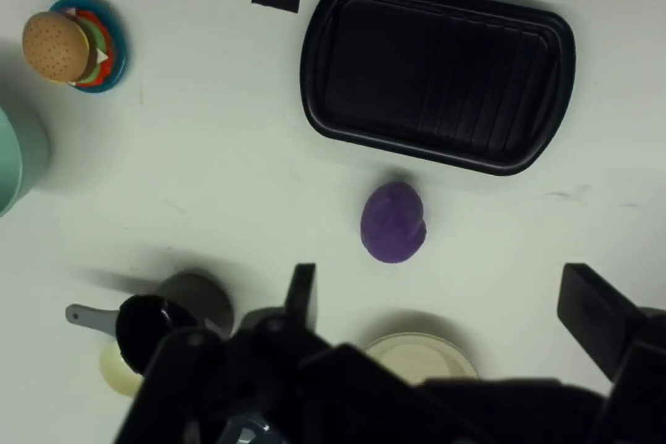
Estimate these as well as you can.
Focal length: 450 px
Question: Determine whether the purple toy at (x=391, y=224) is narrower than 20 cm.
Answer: Yes

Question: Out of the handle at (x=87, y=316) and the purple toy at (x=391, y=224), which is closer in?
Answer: The purple toy

